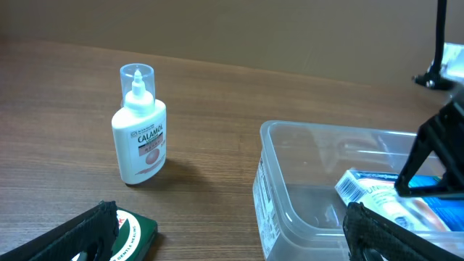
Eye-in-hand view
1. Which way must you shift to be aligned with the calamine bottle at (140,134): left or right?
left
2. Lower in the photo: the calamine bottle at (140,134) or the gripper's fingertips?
the gripper's fingertips
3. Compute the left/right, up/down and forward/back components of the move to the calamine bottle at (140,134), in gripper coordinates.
9.2 centimeters left, 3.5 centimeters down and 13.9 centimeters forward
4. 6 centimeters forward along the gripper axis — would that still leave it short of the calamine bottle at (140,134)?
yes
